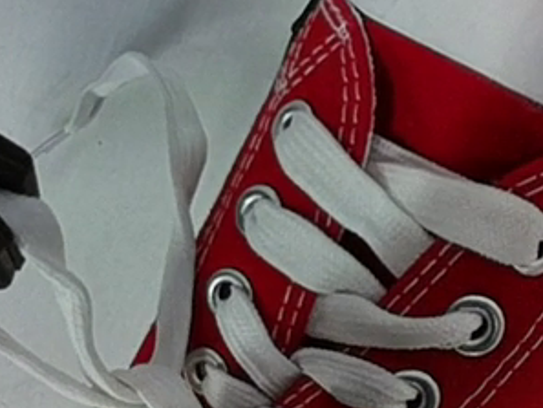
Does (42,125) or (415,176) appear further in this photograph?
(42,125)

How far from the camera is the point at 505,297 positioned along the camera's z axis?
0.10m

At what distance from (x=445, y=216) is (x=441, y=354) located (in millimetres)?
22

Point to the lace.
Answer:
(183, 147)

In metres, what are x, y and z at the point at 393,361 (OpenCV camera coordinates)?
(0.020, 0.026, 0.100)

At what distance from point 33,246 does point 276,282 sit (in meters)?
0.04

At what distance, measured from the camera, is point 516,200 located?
92mm

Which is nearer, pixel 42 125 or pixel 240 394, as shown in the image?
pixel 240 394

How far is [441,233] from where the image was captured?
0.10 meters

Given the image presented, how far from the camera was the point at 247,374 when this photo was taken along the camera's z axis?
0.11 meters

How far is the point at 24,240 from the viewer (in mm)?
86

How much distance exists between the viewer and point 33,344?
0.21 meters

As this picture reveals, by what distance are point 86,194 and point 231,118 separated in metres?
0.06

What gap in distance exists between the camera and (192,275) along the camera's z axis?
4.65 inches

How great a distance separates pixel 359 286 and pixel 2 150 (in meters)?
0.06

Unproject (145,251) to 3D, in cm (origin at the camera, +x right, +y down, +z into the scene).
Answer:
(-3.7, 1.4, 18.1)

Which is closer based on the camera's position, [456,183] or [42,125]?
[456,183]

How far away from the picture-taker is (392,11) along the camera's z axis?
10.2 cm
